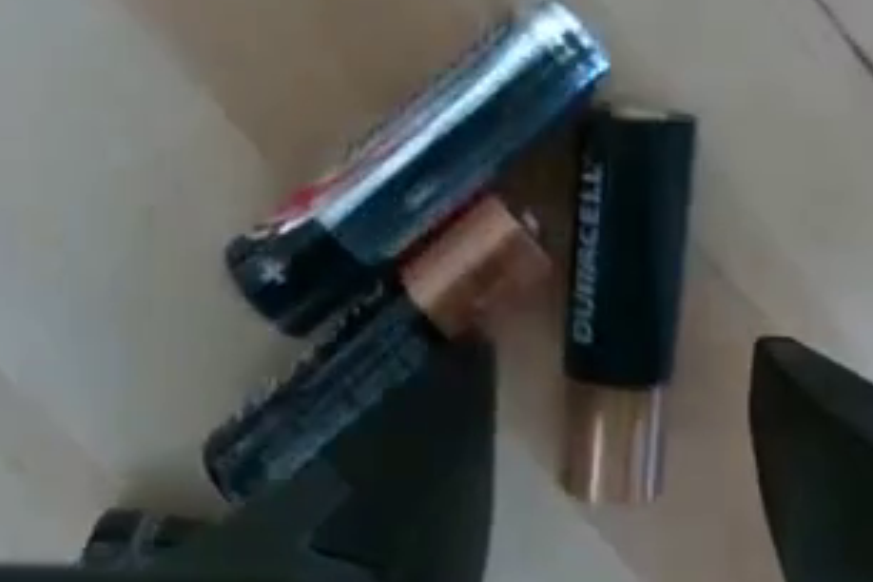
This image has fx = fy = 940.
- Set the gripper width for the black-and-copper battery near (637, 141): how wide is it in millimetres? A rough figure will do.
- About 14 mm, judging by the image.
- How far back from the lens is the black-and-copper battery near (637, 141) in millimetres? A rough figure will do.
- 106 mm or so.
